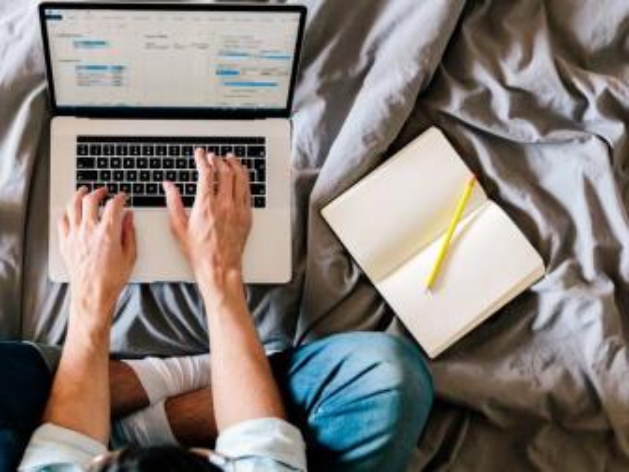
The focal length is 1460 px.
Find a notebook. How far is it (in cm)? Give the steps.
Position in the image: (416, 235)
Opposite edges: (373, 171), (493, 311)
Size in pixels = √((493 − 373)² + (311 − 171)²) = 184 px
Physical size ≈ 26.6 cm
Distance = focal length × physical size / size in pixels = 1460 × 26.6 / 184 = 211.1 cm
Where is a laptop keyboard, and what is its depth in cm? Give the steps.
Position in the image: (163, 165)
Opposite edges: (77, 165), (264, 163)
Size in pixels = √((264 − 77)² + (165 − 163)²) = 187 px
Physical size ≈ 26.9 cm
Distance = focal length × physical size / size in pixels = 1460 × 26.9 / 187 = 210.0 cm
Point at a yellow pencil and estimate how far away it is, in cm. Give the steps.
Position in the image: (450, 231)
Opposite edges: (427, 291), (474, 175)
Size in pixels = √((474 − 427)² + (291 − 175)²) = 125 px
Physical size ≈ 17.9 cm
Distance = focal length × physical size / size in pixels = 1460 × 17.9 / 125 = 209.1 cm
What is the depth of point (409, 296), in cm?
209.4
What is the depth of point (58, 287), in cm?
211.3
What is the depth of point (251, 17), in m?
2.007
